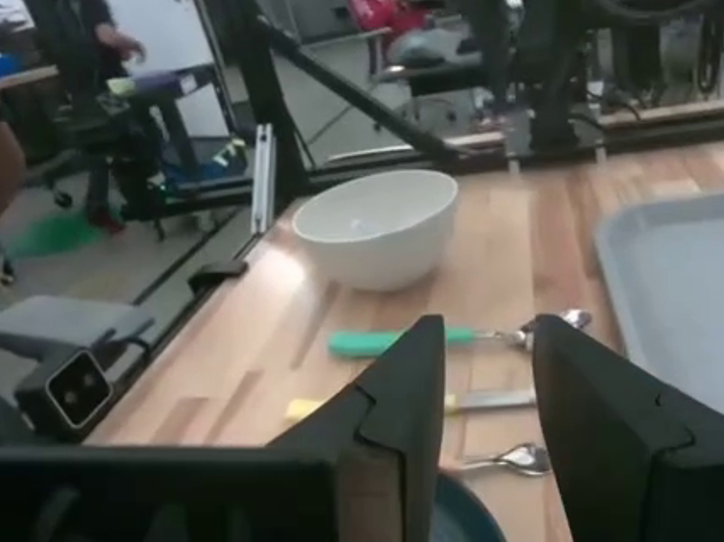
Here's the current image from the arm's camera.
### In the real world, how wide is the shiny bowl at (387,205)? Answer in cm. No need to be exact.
The shiny bowl at (387,205): about 12 cm.

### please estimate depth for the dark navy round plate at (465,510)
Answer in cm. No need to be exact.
It's roughly 25 cm from the lens.

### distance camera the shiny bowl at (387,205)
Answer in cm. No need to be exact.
56 cm.

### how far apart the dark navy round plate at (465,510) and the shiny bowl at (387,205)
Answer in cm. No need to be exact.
I'd say 35 cm.

